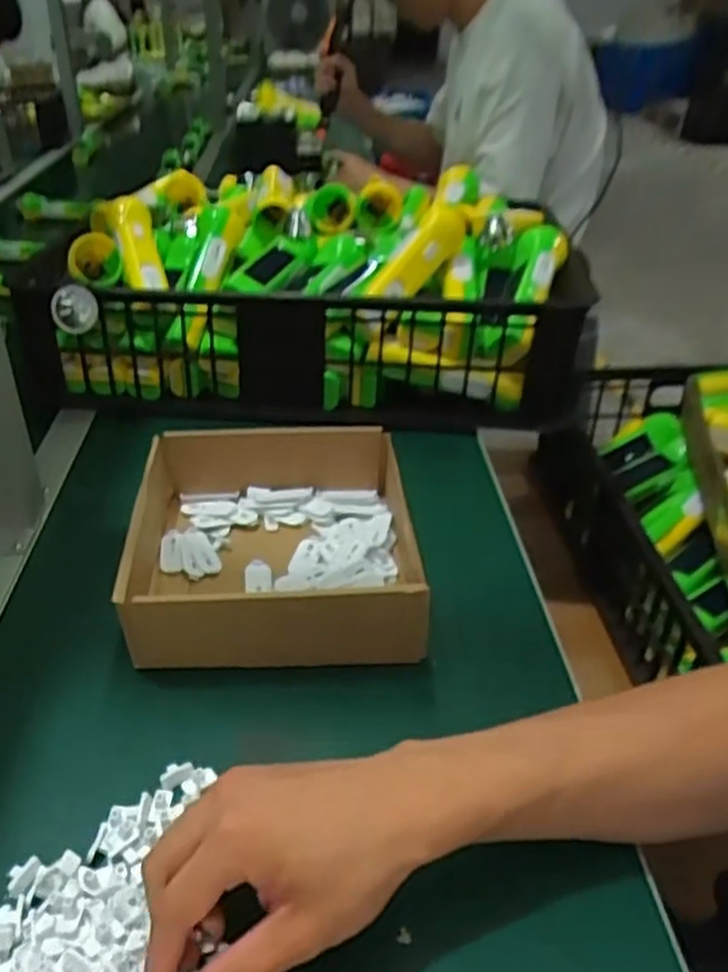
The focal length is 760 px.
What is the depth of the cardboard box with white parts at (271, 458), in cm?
57.4
